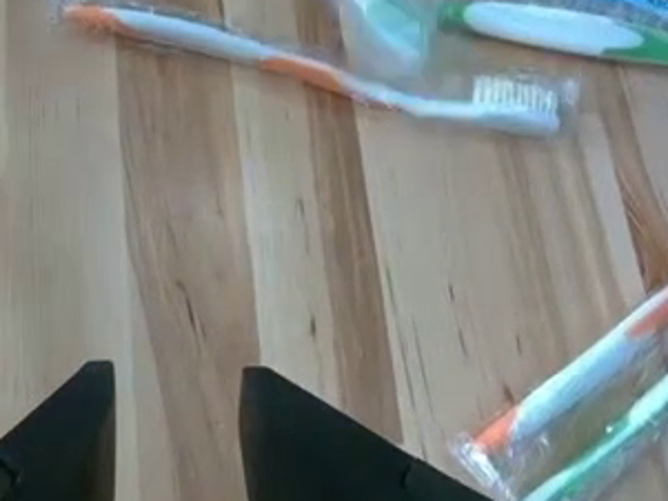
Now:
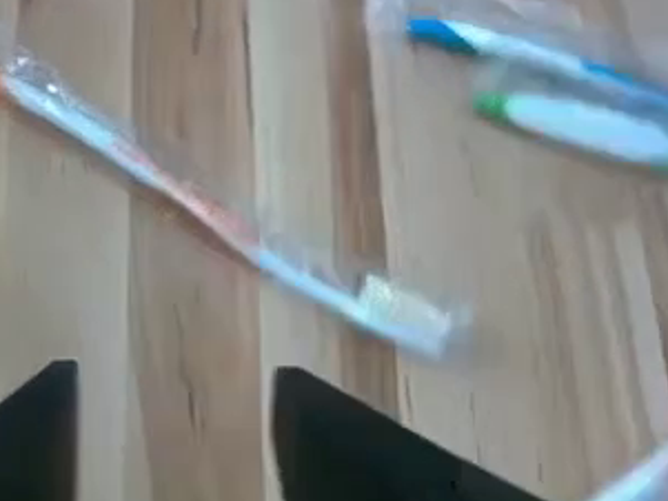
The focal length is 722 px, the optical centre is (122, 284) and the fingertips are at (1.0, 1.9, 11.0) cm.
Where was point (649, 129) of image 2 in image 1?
[599, 22]
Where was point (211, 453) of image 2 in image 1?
[211, 354]
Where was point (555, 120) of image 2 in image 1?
[511, 23]
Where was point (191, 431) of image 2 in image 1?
[192, 335]
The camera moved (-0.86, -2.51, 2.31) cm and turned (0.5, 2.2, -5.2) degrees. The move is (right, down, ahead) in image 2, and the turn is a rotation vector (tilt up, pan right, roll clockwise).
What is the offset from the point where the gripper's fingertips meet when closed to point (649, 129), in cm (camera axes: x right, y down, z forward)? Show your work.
Same point in image 1: (599, 22)
Lens distortion: small
With the camera's turn undone = (599, 22) rotated by (-0.5, -2.2, 5.2) degrees = (580, 77)
Parallax in x = 580 - 649 = -69 px
Pixels from centre = 580 - 122 = 458 px
Depth = (focal length * move right - pixels from centre * move ahead) / parallax = (722 * (-0.86) - 458 * 2.31) / (-69) = (-620.92 - 1057.98) / (-69) = -1678.9 / (-69) = 24.3 cm
Right of the camera: about 18.0 cm
Down from the camera: about -5.3 cm
Offset = (right, down, depth) - fingertips = (18.0, -5.3, 24.3) - (1.0, 1.9, 11.0) = (17.0, -7.2, 13.3) cm
Would the fingertips close on that exact spot? no
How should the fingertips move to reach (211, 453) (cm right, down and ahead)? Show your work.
Same point in image 1: (211, 354)
Lens distortion: small
With the camera's turn undone = (211, 354) rotated by (-0.5, -2.2, 5.2) degrees = (176, 367)
Parallax in y = 367 - 453 = -86 px
Pixels from centre = 367 - 284 = 83 px
Depth = (focal length * move down - pixels from centre * move ahead) / parallax = (722 * (-2.51) - 83 * 2.31) / (-86) = (-1812.22 - 191.73) / (-86) = -2003.95 / (-86) = 23.3 cm
Right of the camera = (x - centre x) * depth / focal length = (211 - 122) * 23.3 / 722 = 2.9 cm
Down from the camera = (y - centre y) * depth / focal length = (453 - 284) * 23.3 / 722 = 5.5 cm
Offset = (right, down, depth) - fingertips = (2.9, 5.5, 23.3) - (1.0, 1.9, 11.0) = (1.9, 3.6, 12.3) cm
Would the fingertips close on that exact spot? no
